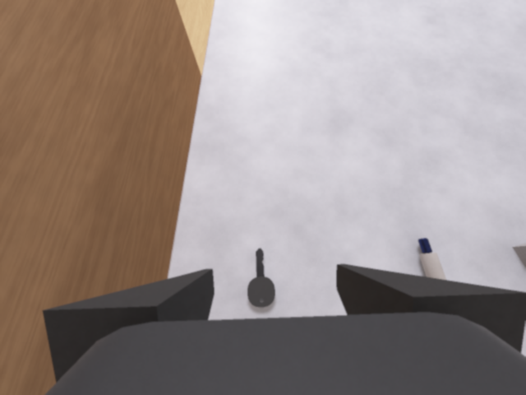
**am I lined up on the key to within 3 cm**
No

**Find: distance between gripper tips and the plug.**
The gap is 16.7 cm.

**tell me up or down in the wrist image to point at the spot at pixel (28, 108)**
Needs to go up.

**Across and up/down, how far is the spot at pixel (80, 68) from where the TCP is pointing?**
Correction is 27.8 cm left and 20.4 cm up.

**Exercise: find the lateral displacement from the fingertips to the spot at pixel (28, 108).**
Roughly 28.2 cm left for the spot at pixel (28, 108).

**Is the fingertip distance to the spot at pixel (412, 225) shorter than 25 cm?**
Yes

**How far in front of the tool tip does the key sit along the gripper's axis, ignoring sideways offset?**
That'd be 8.1 cm.

